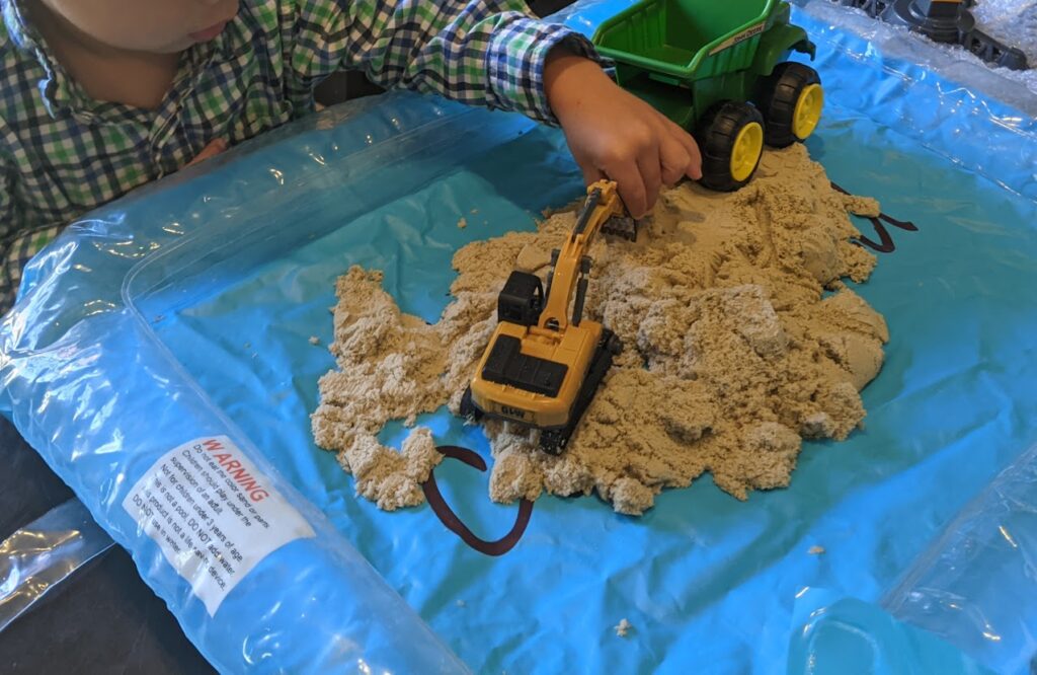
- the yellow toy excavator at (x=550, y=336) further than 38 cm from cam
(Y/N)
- Y
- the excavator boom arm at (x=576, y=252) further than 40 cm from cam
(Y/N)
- Y
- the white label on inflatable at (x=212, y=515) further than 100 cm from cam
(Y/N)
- N
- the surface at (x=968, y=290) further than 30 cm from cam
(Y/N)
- Y
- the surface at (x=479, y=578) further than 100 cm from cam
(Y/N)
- N
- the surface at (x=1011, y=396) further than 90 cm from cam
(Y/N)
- N
